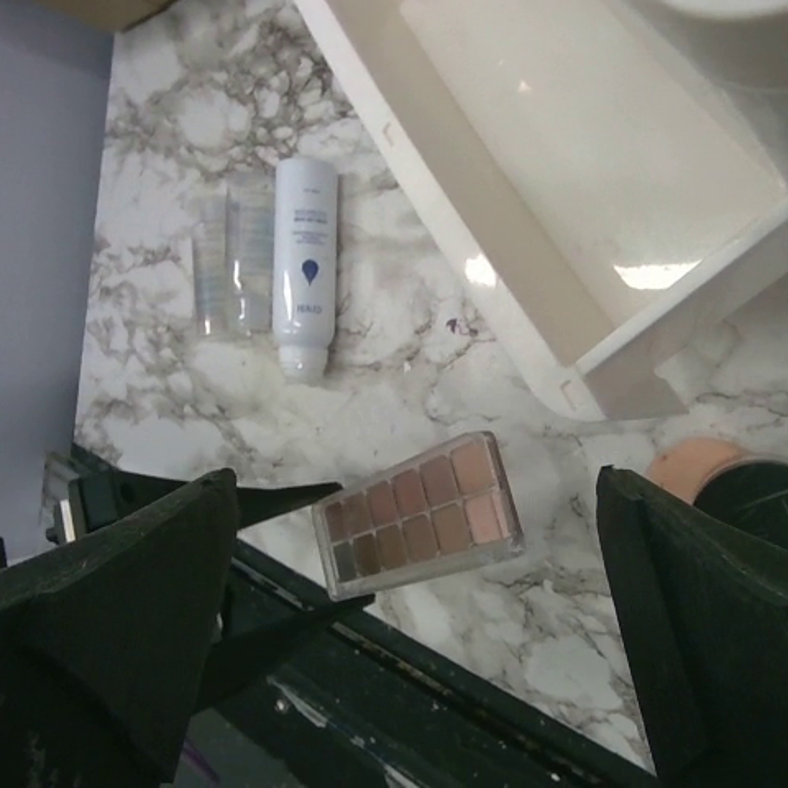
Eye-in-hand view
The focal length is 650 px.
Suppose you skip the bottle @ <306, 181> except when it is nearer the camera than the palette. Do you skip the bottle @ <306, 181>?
Yes.
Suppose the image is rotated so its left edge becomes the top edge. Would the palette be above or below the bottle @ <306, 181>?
Below.
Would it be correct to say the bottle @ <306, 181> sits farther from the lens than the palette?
Yes.
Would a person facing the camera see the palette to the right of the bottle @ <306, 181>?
No.
